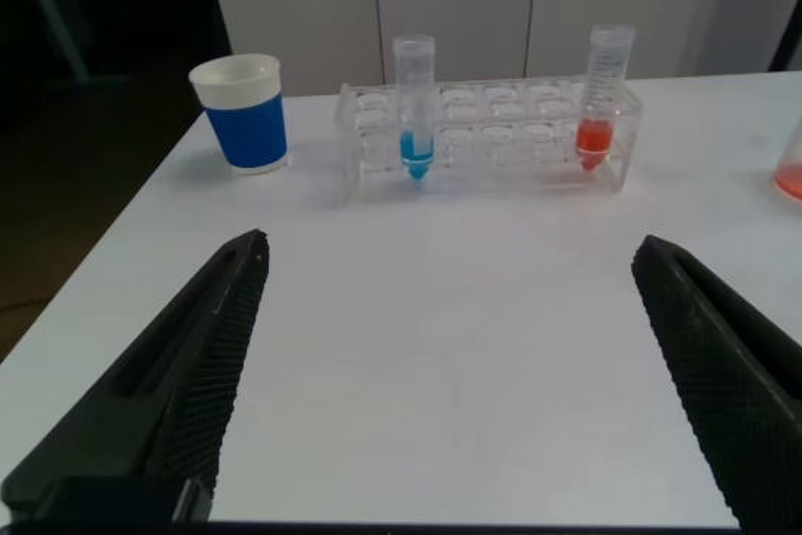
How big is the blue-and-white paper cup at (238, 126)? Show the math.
Real size ≈ 10.8 cm
Edges: (233, 55), (242, 172)
Size in pixels = sqrt((242 - 233)^2 + (172 - 55)^2) = 117 px
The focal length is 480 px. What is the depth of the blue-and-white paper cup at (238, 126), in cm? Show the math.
Depth = focal length * real size / size in pixels = 480 * 10.8 / 117 = 44.3 cm
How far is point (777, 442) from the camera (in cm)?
7.1
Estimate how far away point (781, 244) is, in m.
0.344
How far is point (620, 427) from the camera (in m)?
0.242
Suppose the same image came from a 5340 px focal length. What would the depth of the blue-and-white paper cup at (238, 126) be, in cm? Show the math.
Depth = focal length * real size / size in pixels = 5340 * 10.8 / 117 = 492.9 cm
